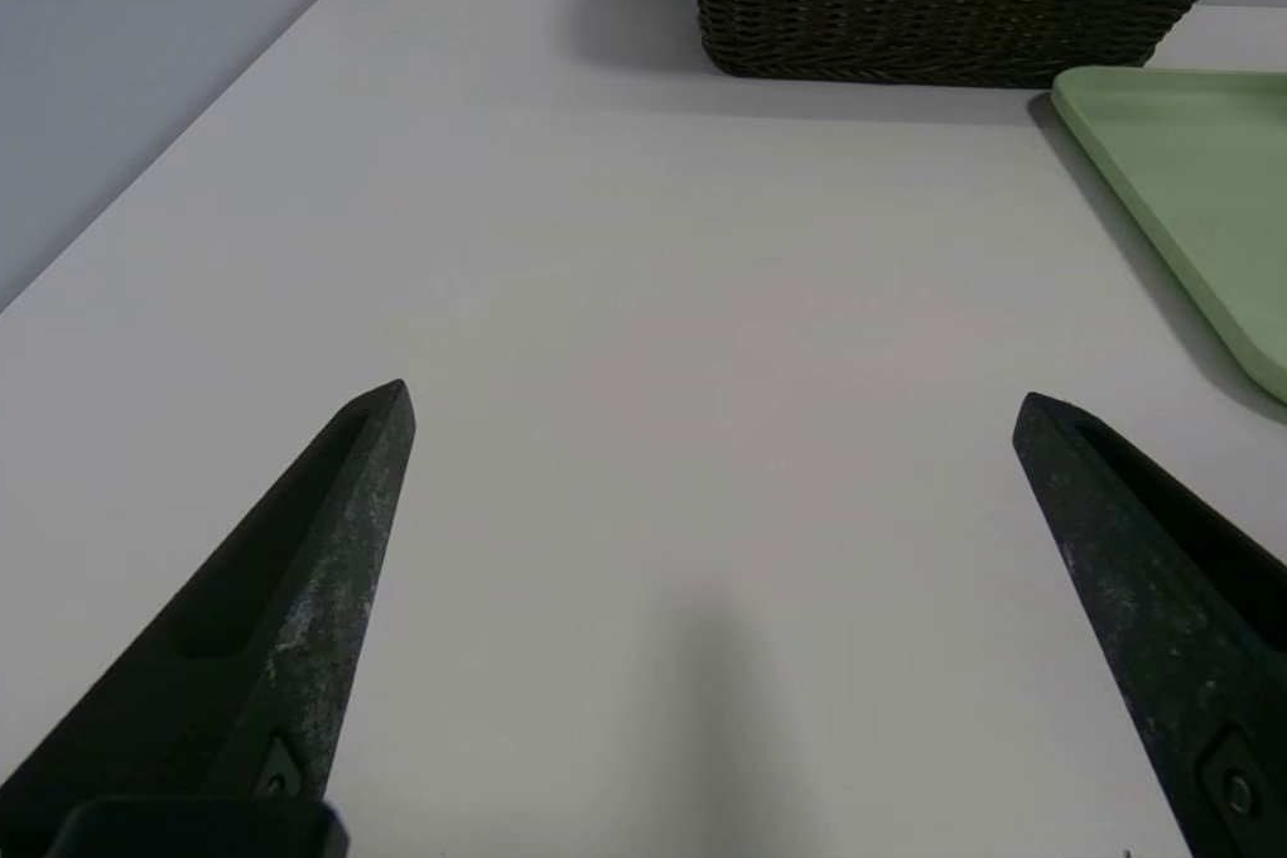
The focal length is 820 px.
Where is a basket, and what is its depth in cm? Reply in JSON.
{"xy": [939, 29], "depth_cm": 41.0}
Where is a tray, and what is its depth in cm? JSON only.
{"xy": [1248, 159], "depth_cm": 37.5}
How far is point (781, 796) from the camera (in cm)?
16.8
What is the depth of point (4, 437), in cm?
23.7
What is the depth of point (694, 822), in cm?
16.4
